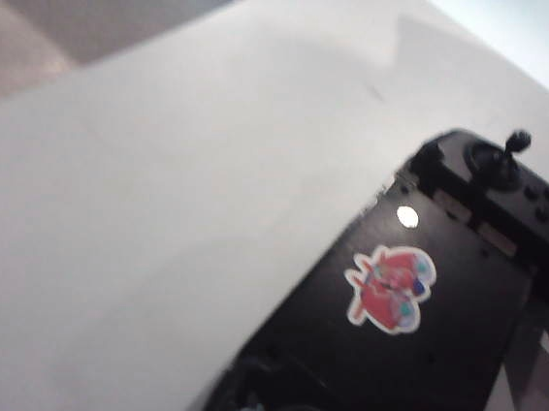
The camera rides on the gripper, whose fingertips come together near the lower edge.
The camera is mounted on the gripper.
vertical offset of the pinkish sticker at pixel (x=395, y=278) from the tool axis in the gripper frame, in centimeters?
2.2 cm down

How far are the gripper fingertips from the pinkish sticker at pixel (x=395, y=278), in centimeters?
roughly 10.0 cm

